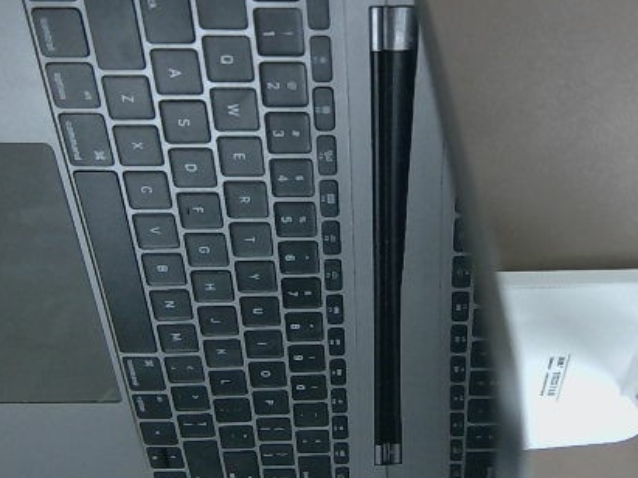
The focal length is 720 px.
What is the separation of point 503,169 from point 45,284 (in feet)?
0.696

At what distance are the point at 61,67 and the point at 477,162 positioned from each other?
0.202m

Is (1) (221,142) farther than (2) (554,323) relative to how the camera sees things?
No

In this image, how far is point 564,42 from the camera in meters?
0.321

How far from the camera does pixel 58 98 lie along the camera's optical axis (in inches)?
8.37

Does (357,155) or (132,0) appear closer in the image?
(132,0)

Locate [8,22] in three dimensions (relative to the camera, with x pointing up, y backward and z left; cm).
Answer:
(5.8, -20.0, 8.3)

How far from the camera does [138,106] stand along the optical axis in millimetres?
214

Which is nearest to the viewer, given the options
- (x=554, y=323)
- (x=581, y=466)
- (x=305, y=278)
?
(x=305, y=278)

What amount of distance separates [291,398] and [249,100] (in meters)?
0.123

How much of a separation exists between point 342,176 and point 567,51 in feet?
0.523

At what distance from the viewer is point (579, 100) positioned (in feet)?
1.105

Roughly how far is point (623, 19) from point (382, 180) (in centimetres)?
17.3

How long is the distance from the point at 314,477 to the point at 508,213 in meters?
0.159

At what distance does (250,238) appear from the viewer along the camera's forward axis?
0.239 m

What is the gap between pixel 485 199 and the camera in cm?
35.4

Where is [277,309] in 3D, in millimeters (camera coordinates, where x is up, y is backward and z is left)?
(-25, -256, 14)

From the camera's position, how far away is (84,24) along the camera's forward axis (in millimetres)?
200

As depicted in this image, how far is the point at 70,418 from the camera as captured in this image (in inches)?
11.28

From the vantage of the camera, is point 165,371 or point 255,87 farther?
point 165,371

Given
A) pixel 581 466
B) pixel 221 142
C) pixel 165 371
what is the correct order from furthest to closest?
pixel 581 466
pixel 165 371
pixel 221 142

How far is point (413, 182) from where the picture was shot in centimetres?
23.0

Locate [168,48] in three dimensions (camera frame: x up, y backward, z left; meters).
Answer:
(0.053, -0.204, 0.042)
